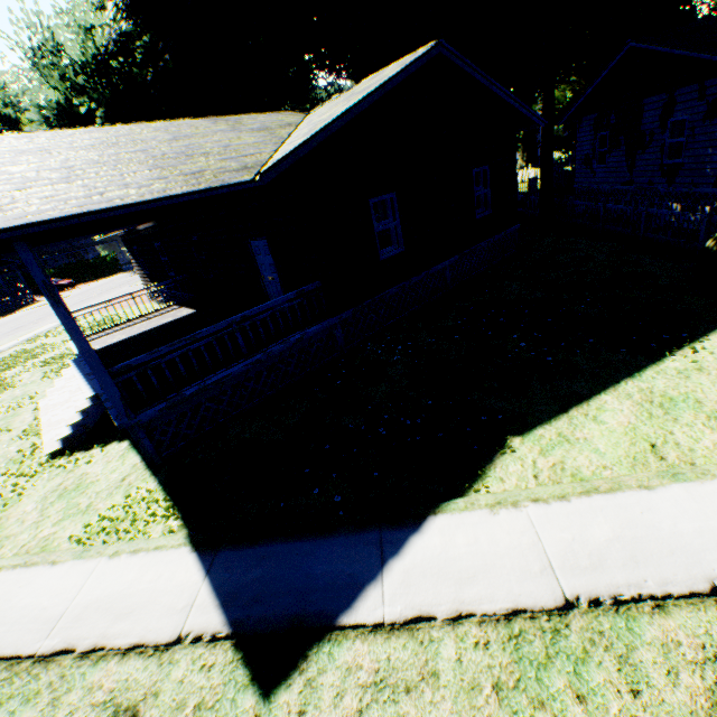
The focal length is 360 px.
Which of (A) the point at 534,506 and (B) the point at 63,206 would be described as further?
(B) the point at 63,206

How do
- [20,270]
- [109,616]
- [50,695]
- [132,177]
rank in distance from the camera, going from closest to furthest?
1. [50,695]
2. [109,616]
3. [132,177]
4. [20,270]

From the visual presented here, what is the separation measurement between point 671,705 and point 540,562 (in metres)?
1.24

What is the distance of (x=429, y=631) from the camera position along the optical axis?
134 inches

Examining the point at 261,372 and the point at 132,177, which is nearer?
the point at 132,177

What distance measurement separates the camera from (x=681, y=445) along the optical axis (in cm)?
476

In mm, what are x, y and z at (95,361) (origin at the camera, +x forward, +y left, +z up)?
(6039, 4426, -47)

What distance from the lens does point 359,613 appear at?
3.69m

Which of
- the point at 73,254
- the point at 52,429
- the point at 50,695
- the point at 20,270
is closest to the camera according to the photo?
the point at 50,695

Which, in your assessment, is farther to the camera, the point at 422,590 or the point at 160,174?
the point at 160,174

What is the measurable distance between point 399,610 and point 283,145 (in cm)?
923

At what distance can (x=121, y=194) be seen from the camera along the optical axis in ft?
18.7

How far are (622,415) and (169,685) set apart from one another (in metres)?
6.61

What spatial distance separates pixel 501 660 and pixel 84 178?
29.0 ft

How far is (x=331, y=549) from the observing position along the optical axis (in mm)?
4418

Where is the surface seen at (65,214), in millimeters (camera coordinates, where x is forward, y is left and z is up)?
(5020, 4102, 2016)

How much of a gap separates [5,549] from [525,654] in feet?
25.3

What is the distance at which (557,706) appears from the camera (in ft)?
9.09

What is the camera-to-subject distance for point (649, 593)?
3.30m

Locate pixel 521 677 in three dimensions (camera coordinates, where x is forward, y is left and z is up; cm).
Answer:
(297, -135, -264)

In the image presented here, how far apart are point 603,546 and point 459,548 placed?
1.46 m

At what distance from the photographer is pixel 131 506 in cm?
604

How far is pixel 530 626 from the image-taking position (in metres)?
3.26
